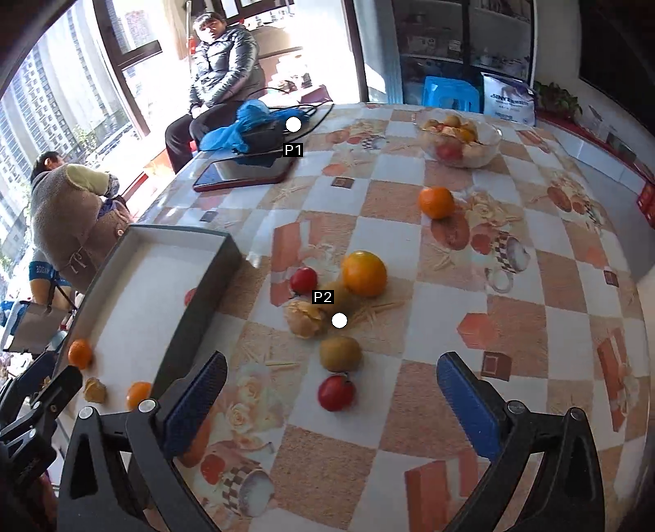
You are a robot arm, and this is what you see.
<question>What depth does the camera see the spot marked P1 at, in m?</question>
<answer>~0.376 m</answer>
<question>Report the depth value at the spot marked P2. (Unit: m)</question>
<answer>~0.189 m</answer>
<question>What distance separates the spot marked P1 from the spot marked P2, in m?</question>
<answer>~0.360 m</answer>
